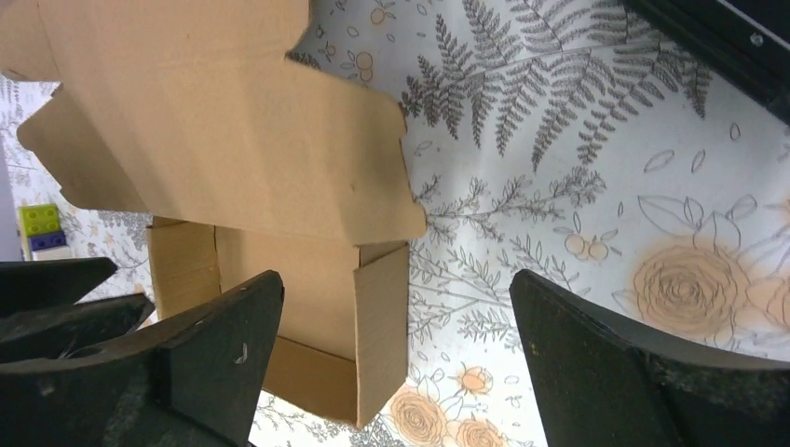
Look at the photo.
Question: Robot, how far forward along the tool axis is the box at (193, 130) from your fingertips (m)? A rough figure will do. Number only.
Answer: 0.08

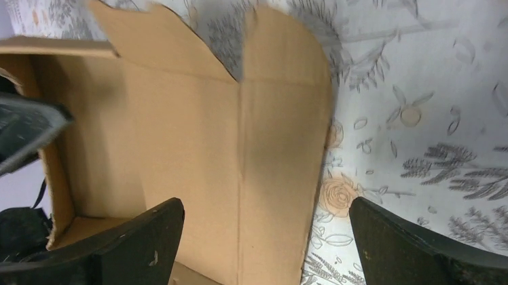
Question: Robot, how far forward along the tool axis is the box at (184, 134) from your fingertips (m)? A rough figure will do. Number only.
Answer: 0.07

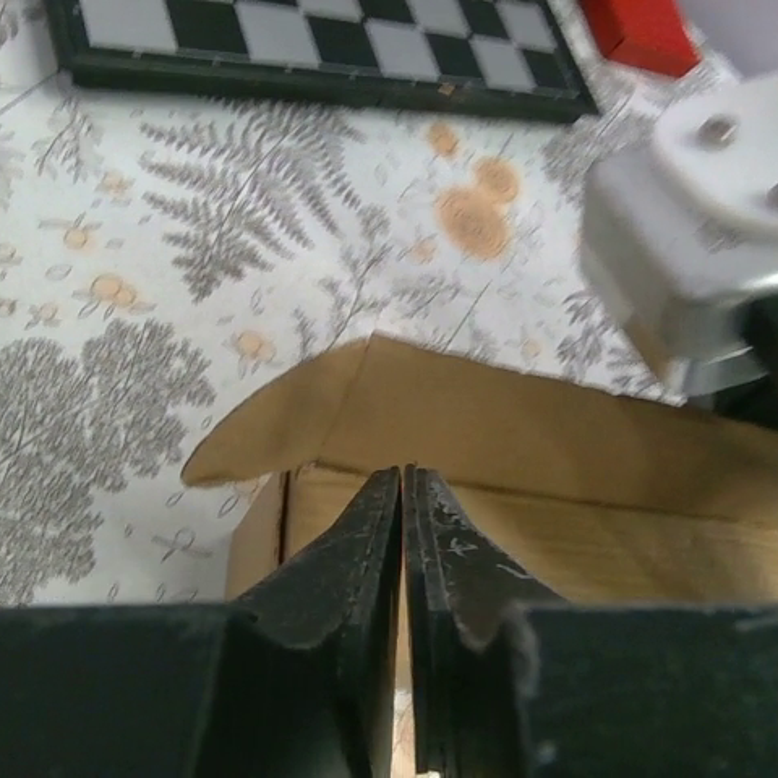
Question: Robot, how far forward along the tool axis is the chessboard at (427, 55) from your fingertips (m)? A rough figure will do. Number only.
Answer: 0.31

